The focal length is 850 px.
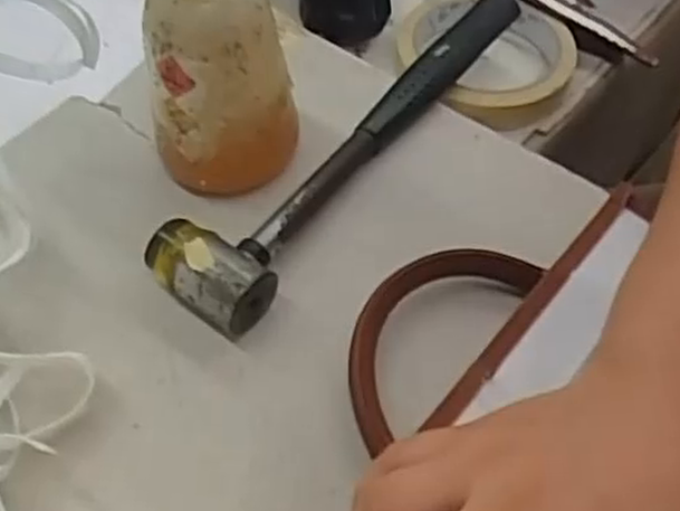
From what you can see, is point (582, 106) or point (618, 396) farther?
point (582, 106)

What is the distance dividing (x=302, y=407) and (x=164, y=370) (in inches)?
2.30

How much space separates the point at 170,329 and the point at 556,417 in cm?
16.2

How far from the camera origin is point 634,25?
0.487 metres

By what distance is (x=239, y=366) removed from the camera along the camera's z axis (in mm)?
349

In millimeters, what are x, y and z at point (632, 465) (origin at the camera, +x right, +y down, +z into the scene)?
(87, 62, 262)

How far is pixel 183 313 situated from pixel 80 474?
0.074 metres

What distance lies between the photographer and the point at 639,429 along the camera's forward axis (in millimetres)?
269

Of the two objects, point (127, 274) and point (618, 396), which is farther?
point (127, 274)

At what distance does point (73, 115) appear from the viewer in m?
0.432

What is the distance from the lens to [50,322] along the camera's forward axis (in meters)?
0.362

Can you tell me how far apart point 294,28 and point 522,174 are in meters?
0.153

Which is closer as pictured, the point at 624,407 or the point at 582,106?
the point at 624,407

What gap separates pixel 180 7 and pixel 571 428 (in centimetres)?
20.8

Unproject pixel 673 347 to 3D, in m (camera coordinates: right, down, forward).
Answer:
(0.111, 0.030, 0.289)

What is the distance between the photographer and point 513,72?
18.33 inches

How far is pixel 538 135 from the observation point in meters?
0.446

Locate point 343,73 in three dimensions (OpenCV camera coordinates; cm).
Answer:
(0.2, -9.7, 44.5)

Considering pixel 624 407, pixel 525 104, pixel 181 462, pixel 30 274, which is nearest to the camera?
pixel 624 407

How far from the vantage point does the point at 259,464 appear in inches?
12.88

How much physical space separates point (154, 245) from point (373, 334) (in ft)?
0.330

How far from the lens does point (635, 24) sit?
1.599 ft

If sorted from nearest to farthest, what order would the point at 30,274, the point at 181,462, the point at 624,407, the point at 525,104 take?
1. the point at 624,407
2. the point at 181,462
3. the point at 30,274
4. the point at 525,104
